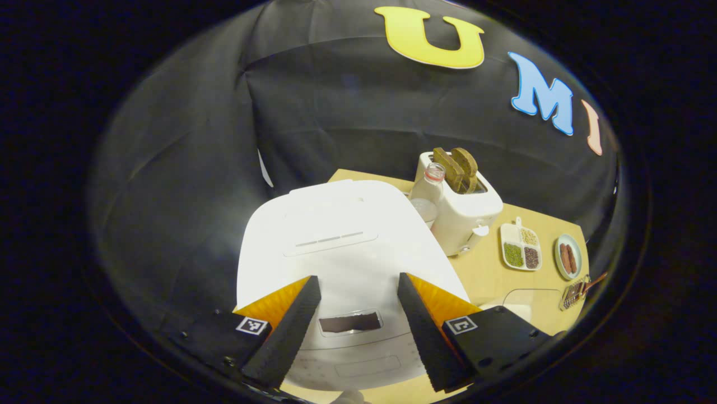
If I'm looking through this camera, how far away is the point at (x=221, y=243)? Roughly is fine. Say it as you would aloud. Five hundred ninety-four millimetres.
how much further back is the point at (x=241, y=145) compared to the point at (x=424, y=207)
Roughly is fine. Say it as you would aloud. Two hundred twenty-eight millimetres.
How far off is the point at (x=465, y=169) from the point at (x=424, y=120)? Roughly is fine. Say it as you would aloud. Two hundred eighty-two millimetres.
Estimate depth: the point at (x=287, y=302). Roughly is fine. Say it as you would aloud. One hundred two millimetres.
